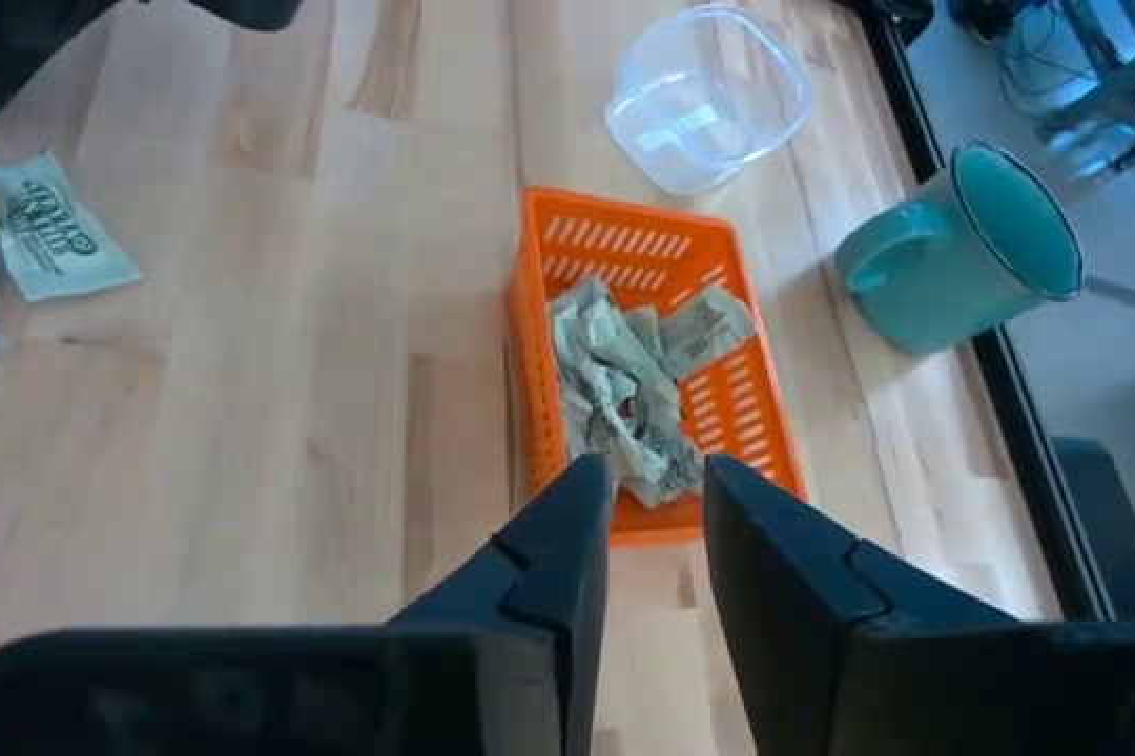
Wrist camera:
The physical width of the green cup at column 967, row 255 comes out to 9.2 centimetres.
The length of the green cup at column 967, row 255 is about 13.5 centimetres.
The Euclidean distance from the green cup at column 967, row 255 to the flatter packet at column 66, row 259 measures 41.9 centimetres.
